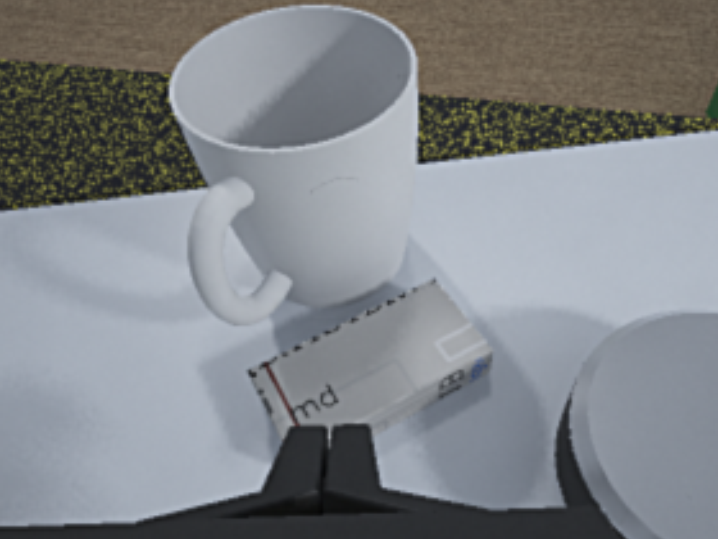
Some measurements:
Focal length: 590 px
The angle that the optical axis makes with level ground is 50°.
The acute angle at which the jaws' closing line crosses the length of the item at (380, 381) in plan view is 27°.
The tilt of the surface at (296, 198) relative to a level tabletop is 88°.
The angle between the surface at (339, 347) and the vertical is 90°.
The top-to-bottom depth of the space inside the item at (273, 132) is 79 mm.
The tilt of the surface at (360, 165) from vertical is 1°.
